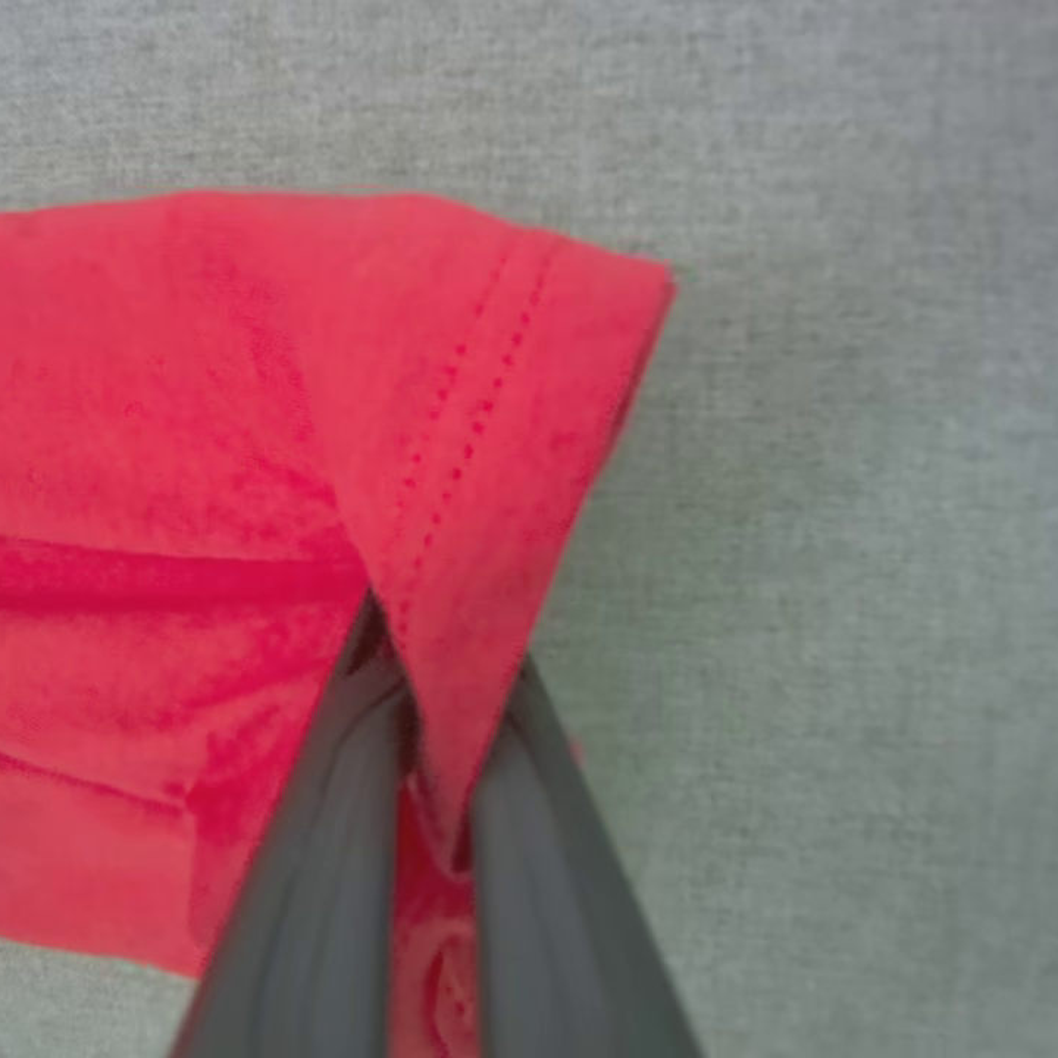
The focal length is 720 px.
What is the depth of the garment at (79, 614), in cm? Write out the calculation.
Real span ~ 14.6 cm
Edge pixels: (79, 207), (79, 948)
Span in pixels = 948 - 207 = 741 px
Depth = focal length * real span / span in pixels = 720 * 14.6 / 741 = 14.2 cm
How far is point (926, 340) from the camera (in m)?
0.113
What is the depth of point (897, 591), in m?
0.116
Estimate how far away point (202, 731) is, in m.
0.134
